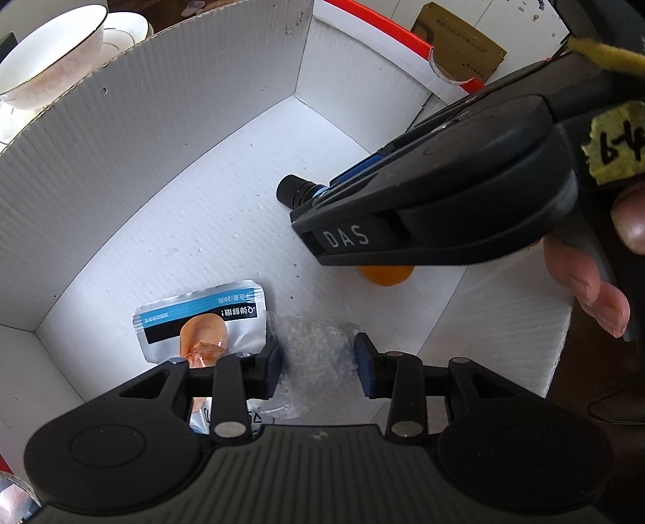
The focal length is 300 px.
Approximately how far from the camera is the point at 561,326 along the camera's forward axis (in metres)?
0.09

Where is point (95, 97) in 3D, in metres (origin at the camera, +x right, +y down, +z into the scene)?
(-0.098, -0.075, 0.088)

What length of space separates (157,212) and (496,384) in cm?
20.3

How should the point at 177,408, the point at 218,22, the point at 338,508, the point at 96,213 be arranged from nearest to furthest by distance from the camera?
the point at 338,508
the point at 177,408
the point at 218,22
the point at 96,213

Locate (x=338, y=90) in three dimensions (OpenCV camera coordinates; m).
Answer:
(0.014, -0.132, 0.196)

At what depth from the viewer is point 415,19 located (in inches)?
43.98

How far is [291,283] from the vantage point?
0.18 meters

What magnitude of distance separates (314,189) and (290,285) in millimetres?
59

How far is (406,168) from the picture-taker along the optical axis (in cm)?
6.3

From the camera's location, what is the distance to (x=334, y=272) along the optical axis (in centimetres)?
19.2

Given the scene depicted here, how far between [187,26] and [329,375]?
18.1 cm

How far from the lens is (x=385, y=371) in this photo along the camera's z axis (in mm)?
102

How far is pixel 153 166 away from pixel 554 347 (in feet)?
0.74

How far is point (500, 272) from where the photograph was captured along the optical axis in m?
0.16

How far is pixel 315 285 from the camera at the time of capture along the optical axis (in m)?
0.19

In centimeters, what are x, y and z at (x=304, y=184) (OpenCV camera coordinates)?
(-0.9, -5.0, 17.4)

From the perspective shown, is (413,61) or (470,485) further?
(413,61)

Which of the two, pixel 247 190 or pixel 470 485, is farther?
pixel 247 190

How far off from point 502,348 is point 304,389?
94 millimetres

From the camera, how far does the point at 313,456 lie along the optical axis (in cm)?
5.2

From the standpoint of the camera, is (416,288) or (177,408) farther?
(416,288)

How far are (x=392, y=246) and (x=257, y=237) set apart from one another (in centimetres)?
12.9

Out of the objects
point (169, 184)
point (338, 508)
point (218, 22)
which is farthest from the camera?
point (169, 184)
